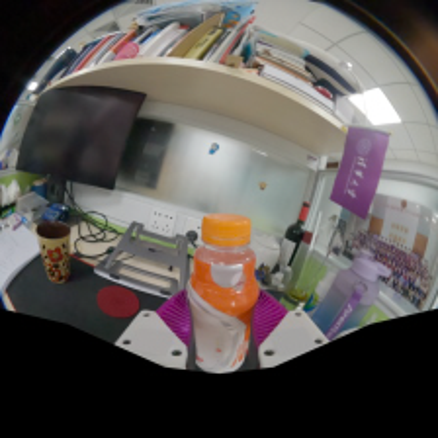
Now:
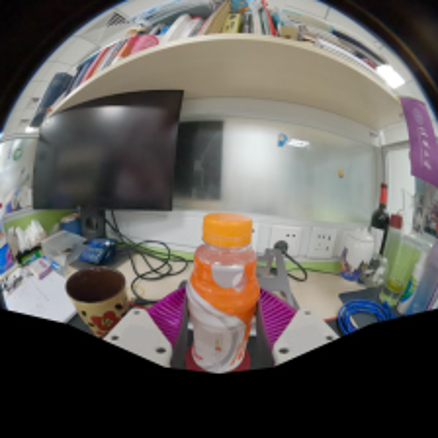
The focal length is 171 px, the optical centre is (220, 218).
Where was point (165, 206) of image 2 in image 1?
[109, 185]
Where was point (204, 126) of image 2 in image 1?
[156, 125]
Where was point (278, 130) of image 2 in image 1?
[216, 140]
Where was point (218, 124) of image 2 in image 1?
[166, 125]
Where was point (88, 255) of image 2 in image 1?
[48, 215]
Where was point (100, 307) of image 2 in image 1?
[54, 243]
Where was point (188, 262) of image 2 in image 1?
[119, 234]
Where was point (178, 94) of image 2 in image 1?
[141, 97]
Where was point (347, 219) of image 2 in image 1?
[262, 227]
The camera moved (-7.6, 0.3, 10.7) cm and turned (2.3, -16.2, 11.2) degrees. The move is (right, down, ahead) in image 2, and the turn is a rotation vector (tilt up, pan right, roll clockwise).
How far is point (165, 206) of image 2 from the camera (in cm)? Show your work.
In image 1: (109, 185)
Lens distortion: too large to triangulate
Depth ~ 39.9 cm
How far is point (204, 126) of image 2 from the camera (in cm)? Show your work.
In image 1: (156, 125)
Lens distortion: too large to triangulate
Depth ~ 41.7 cm
